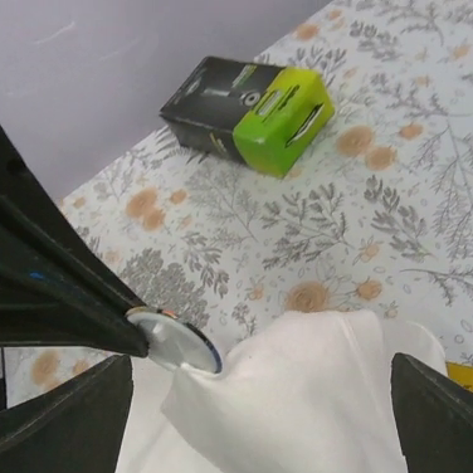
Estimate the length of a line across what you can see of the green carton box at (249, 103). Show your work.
Actual size ≈ 10.8 cm
Opposite edges: (230, 158), (263, 64)
Apparent size = √((263 − 230)² + (158 − 64)²) = 100 px
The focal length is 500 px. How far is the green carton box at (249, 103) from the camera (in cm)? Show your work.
Distance from the camera = focal length × actual size / apparent size = 500 × 10.8 / 100 = 54.0 cm
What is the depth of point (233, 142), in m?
0.509
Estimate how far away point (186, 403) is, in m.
0.208
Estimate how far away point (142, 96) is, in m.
0.687
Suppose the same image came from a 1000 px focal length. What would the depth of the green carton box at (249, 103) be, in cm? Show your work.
Distance from the camera = focal length × actual size / apparent size = 1000 × 10.8 / 100 = 108.0 cm
